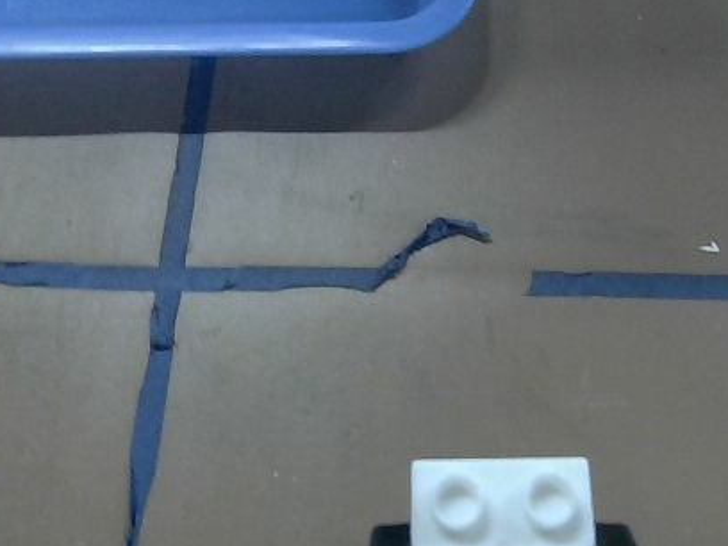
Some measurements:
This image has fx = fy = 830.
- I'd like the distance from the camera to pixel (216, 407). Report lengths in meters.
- Close to 0.298 m.
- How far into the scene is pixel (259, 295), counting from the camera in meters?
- Estimated at 0.313 m.
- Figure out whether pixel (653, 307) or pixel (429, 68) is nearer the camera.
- I'd say pixel (653, 307).
